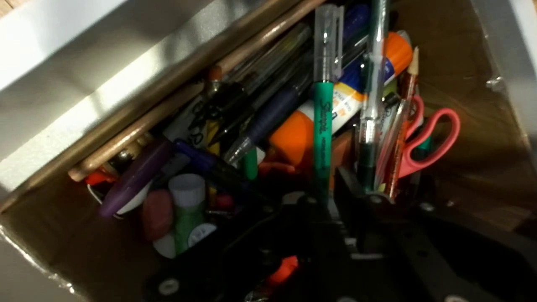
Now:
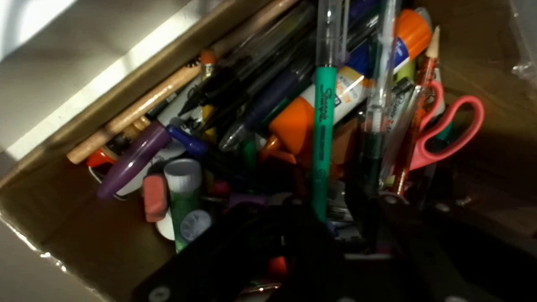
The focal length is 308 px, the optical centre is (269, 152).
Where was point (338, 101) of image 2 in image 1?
[334, 114]
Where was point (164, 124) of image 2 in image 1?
[170, 139]
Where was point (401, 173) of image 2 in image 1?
[391, 180]
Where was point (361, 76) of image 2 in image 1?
[354, 91]
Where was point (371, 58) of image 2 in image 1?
[363, 74]
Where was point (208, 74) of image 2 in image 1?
[214, 90]
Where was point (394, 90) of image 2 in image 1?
[383, 104]
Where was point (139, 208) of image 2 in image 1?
[137, 227]
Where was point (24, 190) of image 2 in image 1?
[29, 209]
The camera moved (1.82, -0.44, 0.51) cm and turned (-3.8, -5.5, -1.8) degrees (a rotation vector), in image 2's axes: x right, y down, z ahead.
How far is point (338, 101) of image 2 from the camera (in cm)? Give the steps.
Match in image 1: (334, 114)
Lens distortion: small
Corrected for the turn = (334, 114) rotated by (3.8, 5.5, 1.8) degrees = (368, 94)
Disparity in x = 368 - 338 = 30 px
Pixels from centre = 368 - 269 = 99 px
Depth = (focal length * move right - pixels from centre * move ahead) / disparity = (308 * 1.82 - 99 * 0.51) / 30 = (560.56 - 50.49) / 30 = 510.07 / 30 = 17.0 cm
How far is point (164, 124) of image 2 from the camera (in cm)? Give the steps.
Match in image 1: (170, 139)
Lens distortion: small
Corrected for the turn = (170, 139) rotated by (3.8, 5.5, 1.8) degrees = (202, 116)
Disparity in x = 202 - 164 = 38 px
Pixels from centre = 202 - 269 = -67 px
Depth = (focal length * move right - pixels from centre * move ahead) / disparity = (308 * 1.82 - (-67) * 0.51) / 38 = (560.56 - (-34.17)) / 38 = 594.73 / 38 = 15.7 cm
